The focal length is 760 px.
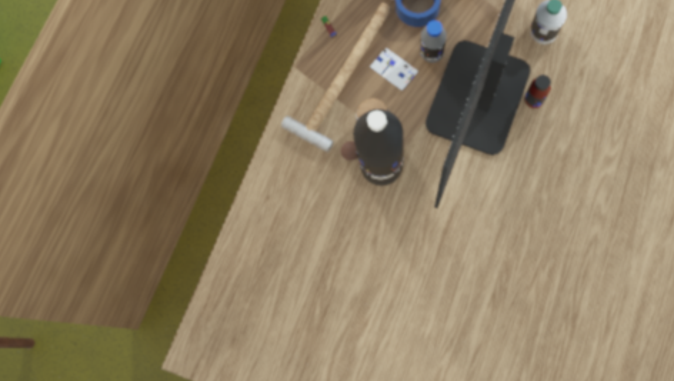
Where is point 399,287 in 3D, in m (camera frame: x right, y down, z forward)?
(0.122, 0.188, 1.501)

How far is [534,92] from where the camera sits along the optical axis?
1476 millimetres

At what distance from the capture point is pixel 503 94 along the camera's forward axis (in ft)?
5.095

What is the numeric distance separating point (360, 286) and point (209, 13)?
79.7 centimetres

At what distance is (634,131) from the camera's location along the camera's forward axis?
152.4 cm

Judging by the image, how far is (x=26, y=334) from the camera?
2242mm

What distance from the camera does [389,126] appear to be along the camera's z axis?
1281 mm

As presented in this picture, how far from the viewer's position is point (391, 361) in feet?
4.835

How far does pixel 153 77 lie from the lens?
170.6cm

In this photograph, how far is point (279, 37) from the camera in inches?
93.27

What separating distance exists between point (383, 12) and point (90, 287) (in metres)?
0.910

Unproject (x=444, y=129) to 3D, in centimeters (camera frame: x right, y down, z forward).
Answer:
(22.0, -12.5, 154.8)

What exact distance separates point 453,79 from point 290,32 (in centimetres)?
92.7

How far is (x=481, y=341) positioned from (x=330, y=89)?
585 millimetres

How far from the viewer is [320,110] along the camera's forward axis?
1562 millimetres

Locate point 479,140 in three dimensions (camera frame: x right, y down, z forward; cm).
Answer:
(28.9, -10.1, 153.7)
